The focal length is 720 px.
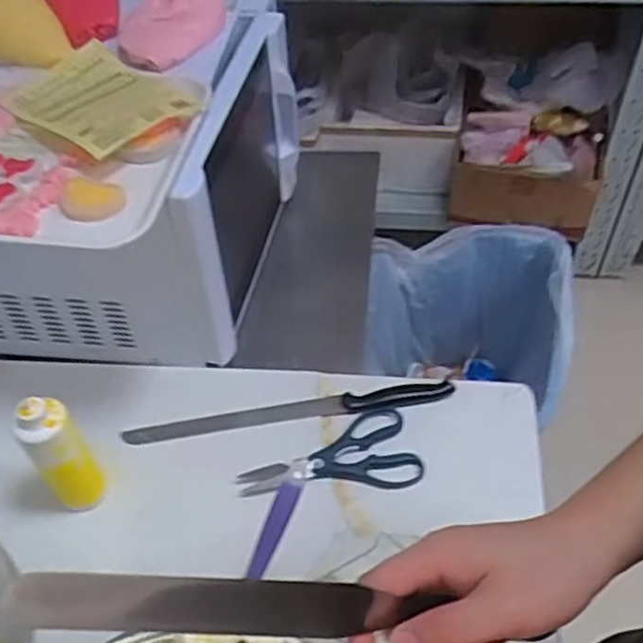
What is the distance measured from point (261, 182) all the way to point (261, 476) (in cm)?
43.0

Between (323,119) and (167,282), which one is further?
(323,119)

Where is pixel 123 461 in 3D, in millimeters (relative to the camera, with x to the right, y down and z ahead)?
(-213, 152, 752)

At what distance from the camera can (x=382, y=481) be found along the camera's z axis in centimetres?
73.3

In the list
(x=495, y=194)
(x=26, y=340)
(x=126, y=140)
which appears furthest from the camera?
(x=495, y=194)

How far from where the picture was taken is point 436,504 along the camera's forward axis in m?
0.72

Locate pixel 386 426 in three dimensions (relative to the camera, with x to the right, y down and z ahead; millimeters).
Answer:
(70, 117, 773)

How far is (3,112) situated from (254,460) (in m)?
0.43

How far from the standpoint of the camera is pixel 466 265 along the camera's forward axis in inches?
56.62

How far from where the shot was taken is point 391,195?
1.90 meters

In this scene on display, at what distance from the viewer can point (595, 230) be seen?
1.89 m

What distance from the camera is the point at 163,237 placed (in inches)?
27.86

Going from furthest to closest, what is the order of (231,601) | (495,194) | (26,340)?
(495,194)
(26,340)
(231,601)

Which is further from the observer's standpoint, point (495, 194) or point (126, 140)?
point (495, 194)

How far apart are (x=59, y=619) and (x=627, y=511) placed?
29.1cm

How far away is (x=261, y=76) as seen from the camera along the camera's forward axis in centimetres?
89.1

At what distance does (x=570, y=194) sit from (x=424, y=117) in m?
0.40

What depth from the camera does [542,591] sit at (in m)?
0.35

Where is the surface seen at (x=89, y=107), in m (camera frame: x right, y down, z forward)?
(-0.225, -0.202, 0.724)

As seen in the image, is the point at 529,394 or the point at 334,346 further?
the point at 334,346

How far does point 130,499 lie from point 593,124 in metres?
1.50

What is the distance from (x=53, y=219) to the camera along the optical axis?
640 mm

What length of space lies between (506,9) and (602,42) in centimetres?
30.8
